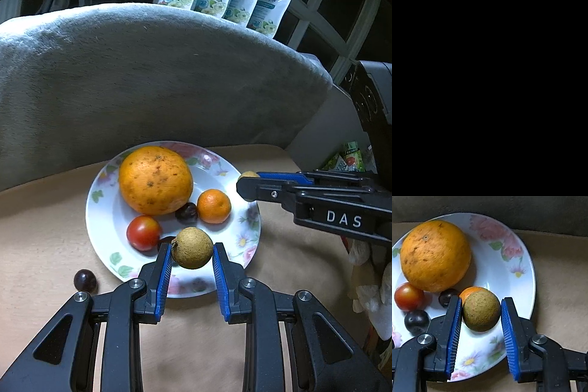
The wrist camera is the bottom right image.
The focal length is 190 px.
1. What depth does the camera see point 562,257 at, in mm? Return JSON.
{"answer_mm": 186}
2. For this image, determine the depth of point 509,257. (Unit: mm) Return JSON.
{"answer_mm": 184}
3. What's the spatial distance between point 509,257 and point 577,298, in mm? Return JSON.
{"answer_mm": 78}
4. Is point 483,201 in excess of 400 mm from the lens? Return JSON.
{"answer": false}
5. Tell me: point 577,298 or point 527,327, which is nearer the camera? Return JSON.
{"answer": "point 527,327"}
6. How far is point 490,370 from where the picture was taken, in mm? Return JSON.
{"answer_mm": 176}
7. Quick check: how far is point 562,257 from point 490,370, in mm? Return JSON.
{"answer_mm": 131}
